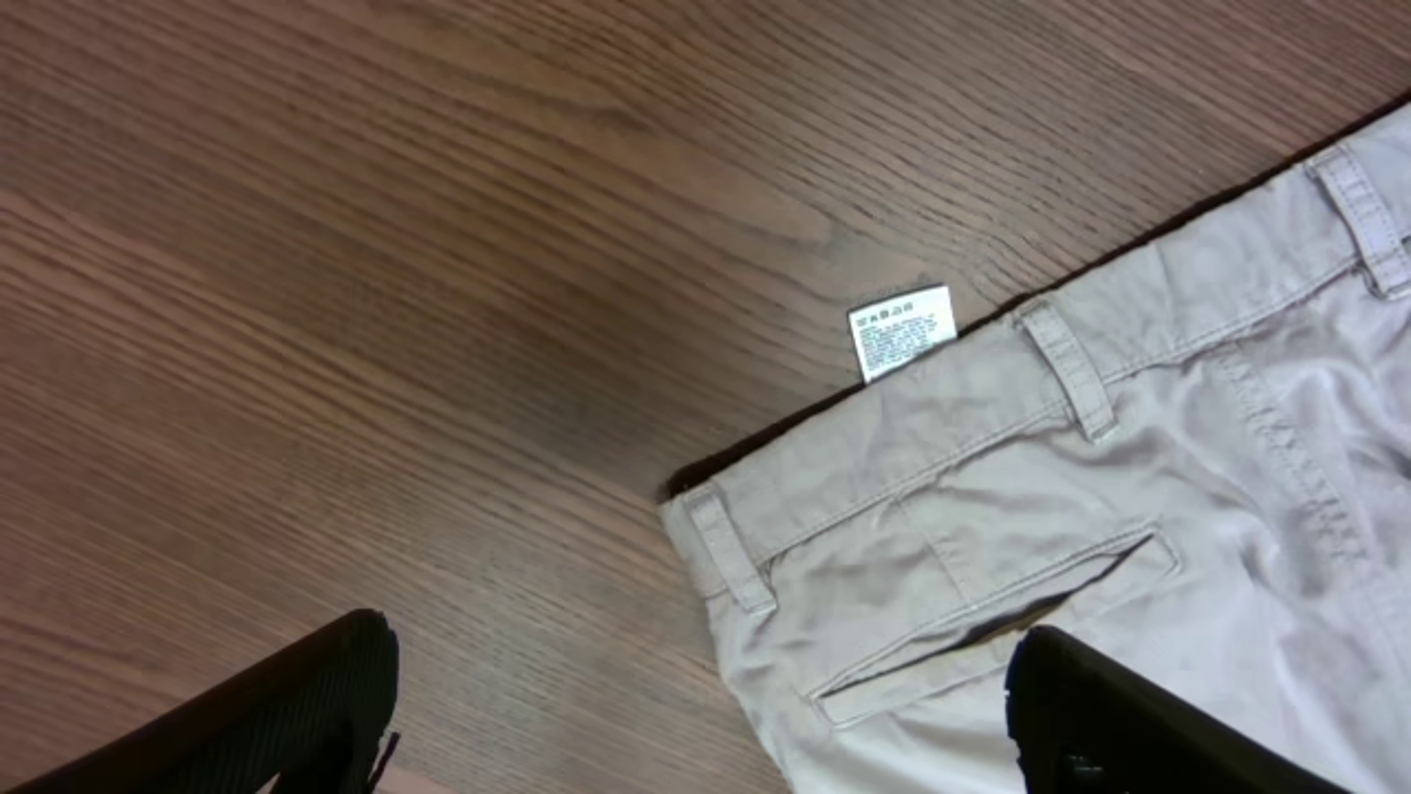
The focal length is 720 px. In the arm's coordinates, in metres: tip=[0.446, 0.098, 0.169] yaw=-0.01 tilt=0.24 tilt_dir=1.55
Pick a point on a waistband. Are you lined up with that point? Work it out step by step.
Waistband: pixel (1315, 228)
Going straight down, the gripper lands at: (704, 390)
Error right in the image ≈ 0.213 m
Error up in the image ≈ 0.060 m
Image right, in the arm's axes = (cos(yaw), sin(yaw)) = (cos(-0.01), sin(-0.01)) = (1.000, -0.010)
Image up, in the arm's axes = (-sin(yaw), cos(yaw)) = (0.010, 1.000)
Move = error right × image right + error up × image up = 0.213 × (1.000, -0.010) + 0.060 × (0.010, 1.000) = (0.214, 0.058) m
Goal = tip + move = (0.446, 0.098) + (0.214, 0.058) = (0.660, 0.156) m
Length of the move = √(0.214² + 0.058²) = 0.222 m
Lined up (within 0.02 m)? 0.222 ≥ 0.02, so no
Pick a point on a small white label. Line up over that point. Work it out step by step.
Small white label: pixel (905, 323)
Going straight down, the gripper lands at: (704, 390)
Error right in the image ≈ 0.072 m
Error up in the image ≈ 0.026 m
Image right, in the arm's axes = (cos(yaw), sin(yaw)) = (cos(-0.01), sin(-0.01)) = (1.000, -0.010)
Image up, in the arm's axes = (-sin(yaw), cos(yaw)) = (0.010, 1.000)
Move = error right × image right + error up × image up = 0.072 × (1.000, -0.010) + 0.026 × (0.010, 1.000) = (0.072, 0.025) m
Goal = tip + move = (0.446, 0.098) + (0.072, 0.025) = (0.518, 0.123) m
Length of the move = √(0.072² + 0.025²) = 0.076 m
Already lined up (within 0.02 m)? 0.076 ≥ 0.02, so no
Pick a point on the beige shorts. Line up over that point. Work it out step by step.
Beige shorts: pixel (1129, 464)
Going straight down, the gripper lands at: (704, 390)
Error right in the image ≈ 0.161 m
Error up in the image ≈ -0.027 m
Image right, in the arm's axes = (cos(yaw), sin(yaw)) = (cos(-0.01), sin(-0.01)) = (1.000, -0.010)
Image up, in the arm's axes = (-sin(yaw), cos(yaw)) = (0.010, 1.000)
Move = error right × image right + error up × image up = 0.161 × (1.000, -0.010) + (-0.027) × (0.010, 1.000) = (0.161, -0.029) m
Goal = tip + move = (0.446, 0.098) + (0.161, -0.029) = (0.607, 0.069) m
Length of the move = √(0.161² + (-0.029)²) = 0.164 m
Already lined up (within 0.02 m)? 0.164 ≥ 0.02, so no
